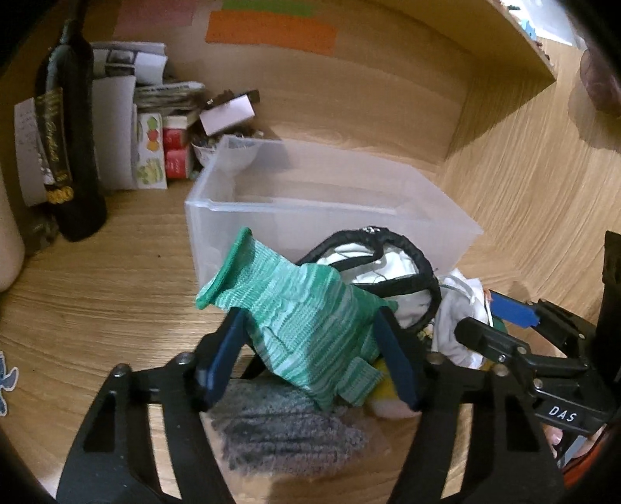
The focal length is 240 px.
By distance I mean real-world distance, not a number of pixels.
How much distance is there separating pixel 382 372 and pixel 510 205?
0.407 meters

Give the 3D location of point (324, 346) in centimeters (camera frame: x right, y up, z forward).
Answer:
(0.6, -4.3, 10.5)

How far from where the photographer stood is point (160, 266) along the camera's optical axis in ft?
0.584

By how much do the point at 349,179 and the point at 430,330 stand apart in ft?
0.713

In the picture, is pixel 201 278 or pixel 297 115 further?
pixel 297 115

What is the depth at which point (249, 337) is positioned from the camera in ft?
0.376

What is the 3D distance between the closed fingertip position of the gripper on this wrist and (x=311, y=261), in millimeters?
41

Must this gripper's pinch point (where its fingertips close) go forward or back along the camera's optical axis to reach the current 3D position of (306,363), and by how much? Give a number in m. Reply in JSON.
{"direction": "back", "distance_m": 0.029}

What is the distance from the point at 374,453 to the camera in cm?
10.1

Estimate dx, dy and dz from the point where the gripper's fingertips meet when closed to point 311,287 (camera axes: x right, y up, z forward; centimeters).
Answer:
(0.0, 1.8, -1.0)

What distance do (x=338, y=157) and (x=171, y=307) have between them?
24.4 cm

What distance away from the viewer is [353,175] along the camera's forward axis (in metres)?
0.296

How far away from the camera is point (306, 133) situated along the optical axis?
15.02 inches

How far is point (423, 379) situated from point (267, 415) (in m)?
0.072

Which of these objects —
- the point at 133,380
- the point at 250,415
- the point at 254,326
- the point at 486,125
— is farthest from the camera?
the point at 486,125

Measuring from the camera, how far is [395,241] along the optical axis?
0.483ft

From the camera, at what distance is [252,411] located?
0.091m

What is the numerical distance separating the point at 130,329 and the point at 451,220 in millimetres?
315

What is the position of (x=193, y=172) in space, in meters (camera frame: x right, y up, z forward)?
(-0.168, 0.115, 0.296)

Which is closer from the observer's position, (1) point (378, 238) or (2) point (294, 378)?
(2) point (294, 378)

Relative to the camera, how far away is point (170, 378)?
5.9cm

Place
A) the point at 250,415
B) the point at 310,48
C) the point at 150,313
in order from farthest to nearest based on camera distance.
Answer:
the point at 310,48 → the point at 150,313 → the point at 250,415

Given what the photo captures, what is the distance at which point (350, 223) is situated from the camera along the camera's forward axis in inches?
6.22

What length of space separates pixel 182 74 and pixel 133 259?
299 millimetres

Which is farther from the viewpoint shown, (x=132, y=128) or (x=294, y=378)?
(x=132, y=128)

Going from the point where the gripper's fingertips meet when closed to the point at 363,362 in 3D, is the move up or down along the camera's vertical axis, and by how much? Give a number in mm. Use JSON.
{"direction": "down", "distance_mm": 19}

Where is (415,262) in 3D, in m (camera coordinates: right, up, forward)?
(0.067, -0.006, 0.142)
